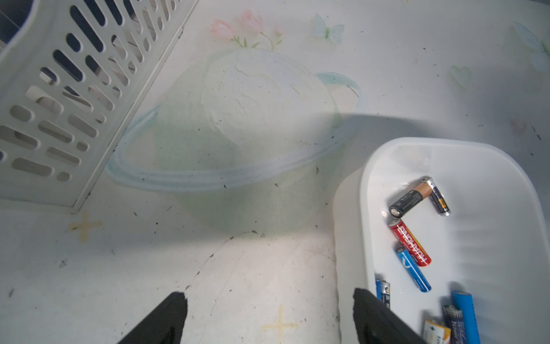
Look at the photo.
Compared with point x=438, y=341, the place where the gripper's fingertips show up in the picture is higher.
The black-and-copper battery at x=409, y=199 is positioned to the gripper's right.
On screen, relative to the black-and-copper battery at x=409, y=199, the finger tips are lower.
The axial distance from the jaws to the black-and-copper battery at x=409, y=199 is 4.2 inches.
